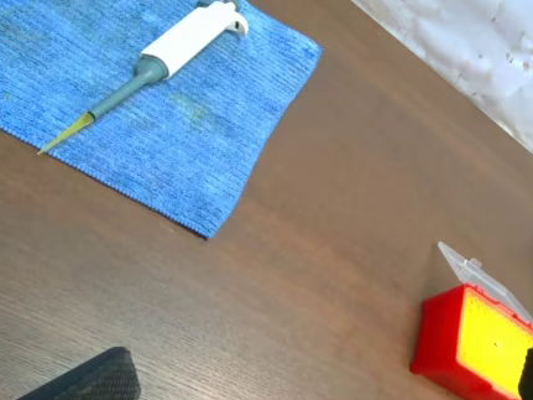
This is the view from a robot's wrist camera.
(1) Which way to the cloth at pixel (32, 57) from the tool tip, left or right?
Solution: Left.
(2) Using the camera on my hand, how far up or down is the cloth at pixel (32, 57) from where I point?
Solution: 5.1 cm up.
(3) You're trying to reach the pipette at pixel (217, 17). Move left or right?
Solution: Left.
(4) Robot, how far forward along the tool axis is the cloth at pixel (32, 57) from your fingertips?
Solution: ~25.9 cm.
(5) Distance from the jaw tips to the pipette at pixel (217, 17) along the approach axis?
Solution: ~38.7 cm.
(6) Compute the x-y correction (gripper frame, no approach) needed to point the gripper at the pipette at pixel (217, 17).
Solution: 13.1 cm left and 8.0 cm up.
